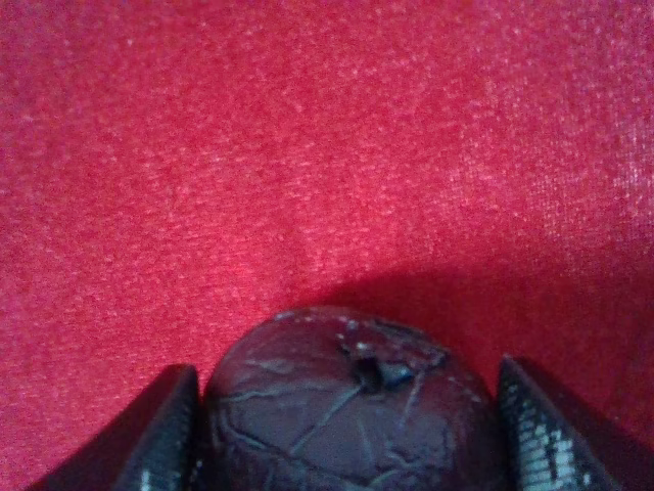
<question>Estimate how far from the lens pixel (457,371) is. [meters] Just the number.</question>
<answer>0.104</answer>
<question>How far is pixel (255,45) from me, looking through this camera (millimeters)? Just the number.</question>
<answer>124</answer>
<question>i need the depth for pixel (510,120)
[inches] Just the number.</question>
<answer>4.9</answer>
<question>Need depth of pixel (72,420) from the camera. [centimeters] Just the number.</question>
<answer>16.4</answer>
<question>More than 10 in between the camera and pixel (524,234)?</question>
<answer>No.</answer>
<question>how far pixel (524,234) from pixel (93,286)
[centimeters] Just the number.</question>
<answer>9.9</answer>
